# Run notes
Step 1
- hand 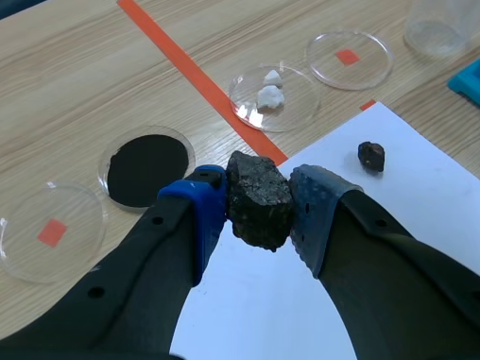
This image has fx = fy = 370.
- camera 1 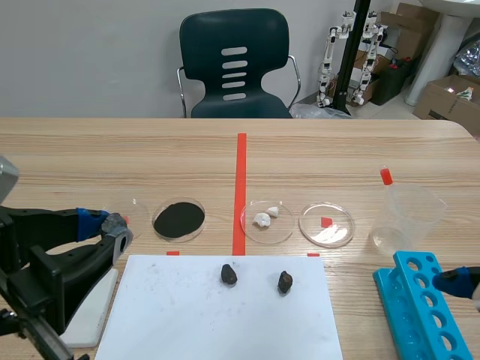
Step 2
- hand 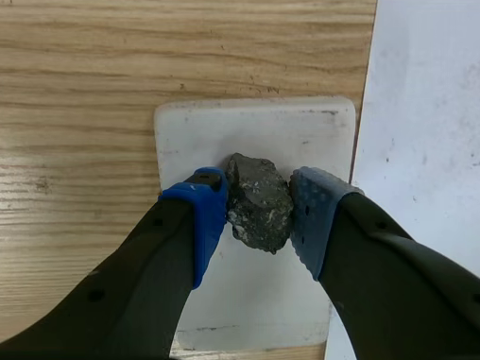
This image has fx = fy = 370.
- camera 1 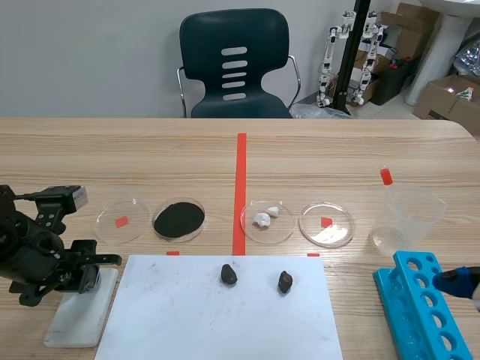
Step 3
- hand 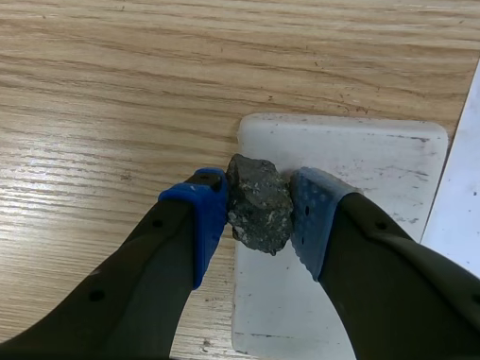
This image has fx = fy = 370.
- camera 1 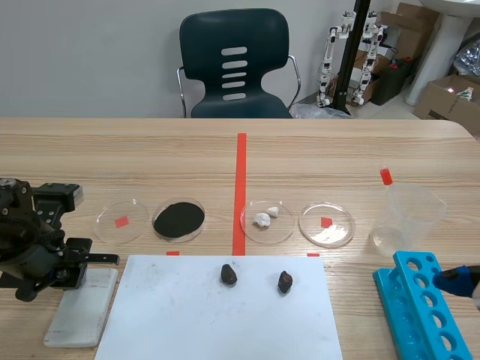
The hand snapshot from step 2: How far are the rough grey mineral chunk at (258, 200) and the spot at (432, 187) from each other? 0.069 metres
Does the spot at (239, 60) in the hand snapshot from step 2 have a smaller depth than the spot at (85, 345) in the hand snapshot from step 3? No
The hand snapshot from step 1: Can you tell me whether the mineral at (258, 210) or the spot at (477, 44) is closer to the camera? The mineral at (258, 210)
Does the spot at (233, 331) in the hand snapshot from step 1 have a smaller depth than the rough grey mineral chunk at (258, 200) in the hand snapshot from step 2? No
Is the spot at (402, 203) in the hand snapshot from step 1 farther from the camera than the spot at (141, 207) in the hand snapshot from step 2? Yes
